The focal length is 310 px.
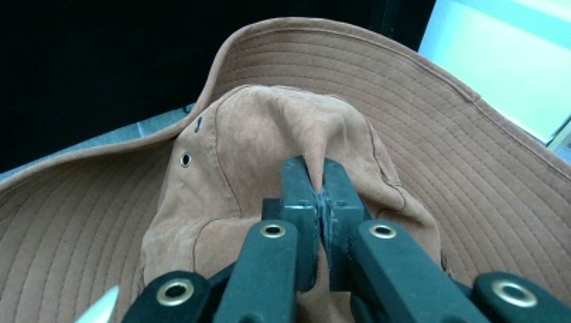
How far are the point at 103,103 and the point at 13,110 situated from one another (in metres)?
0.28

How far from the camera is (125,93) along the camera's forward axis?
3.953 feet

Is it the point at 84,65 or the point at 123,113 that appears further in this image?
the point at 123,113

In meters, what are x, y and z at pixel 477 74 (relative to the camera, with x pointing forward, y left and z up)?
(1.350, -0.841, 0.385)

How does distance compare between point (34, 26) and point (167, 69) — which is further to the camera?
point (167, 69)

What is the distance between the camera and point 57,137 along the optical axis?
1.20 m

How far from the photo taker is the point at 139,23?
1043 mm

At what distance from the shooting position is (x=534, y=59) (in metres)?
1.14

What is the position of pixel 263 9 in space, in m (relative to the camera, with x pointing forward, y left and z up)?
(1.185, 0.085, 0.591)

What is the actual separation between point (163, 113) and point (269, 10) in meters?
0.63

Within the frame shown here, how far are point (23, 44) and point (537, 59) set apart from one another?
5.706 ft

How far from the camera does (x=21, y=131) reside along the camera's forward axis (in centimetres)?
110.8

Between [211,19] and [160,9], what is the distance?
0.18m

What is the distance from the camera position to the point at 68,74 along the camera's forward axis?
1.04 m

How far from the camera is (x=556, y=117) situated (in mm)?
1181

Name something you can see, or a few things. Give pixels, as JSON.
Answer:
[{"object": "small metal eyelet", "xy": [187, 160]}]

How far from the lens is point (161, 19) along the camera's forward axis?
1.07 metres
